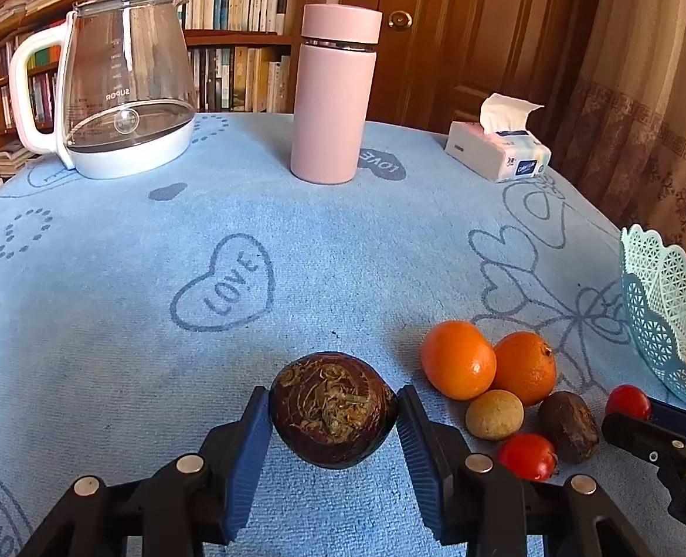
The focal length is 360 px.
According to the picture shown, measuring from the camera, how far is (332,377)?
0.365 feet

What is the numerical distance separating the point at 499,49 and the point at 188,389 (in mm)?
1275

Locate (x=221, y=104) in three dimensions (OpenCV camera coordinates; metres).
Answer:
(-0.391, -0.575, 1.037)

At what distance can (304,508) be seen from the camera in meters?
0.12

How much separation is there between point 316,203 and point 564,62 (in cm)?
119.9

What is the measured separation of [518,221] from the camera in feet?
1.07

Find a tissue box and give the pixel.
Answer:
[499, 149]

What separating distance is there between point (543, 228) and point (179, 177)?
1.166 ft

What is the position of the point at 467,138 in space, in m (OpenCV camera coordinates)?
(0.155, -0.178, 0.410)

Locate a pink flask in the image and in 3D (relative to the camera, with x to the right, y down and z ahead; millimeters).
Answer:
[334, 97], at (-6, -150, 272)

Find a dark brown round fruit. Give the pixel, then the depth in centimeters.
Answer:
(331, 411), 10.3 centimeters

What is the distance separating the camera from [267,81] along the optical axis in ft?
3.15

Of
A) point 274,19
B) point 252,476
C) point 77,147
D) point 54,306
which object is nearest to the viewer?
point 252,476

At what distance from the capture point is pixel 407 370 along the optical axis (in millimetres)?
179

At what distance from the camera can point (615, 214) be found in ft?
2.44

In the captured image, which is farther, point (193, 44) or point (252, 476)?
point (193, 44)

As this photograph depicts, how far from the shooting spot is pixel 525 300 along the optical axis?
0.24 meters

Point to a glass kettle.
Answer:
(126, 86)

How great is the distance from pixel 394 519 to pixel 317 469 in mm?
39

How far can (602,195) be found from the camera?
76.2cm

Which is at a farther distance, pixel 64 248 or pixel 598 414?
pixel 64 248
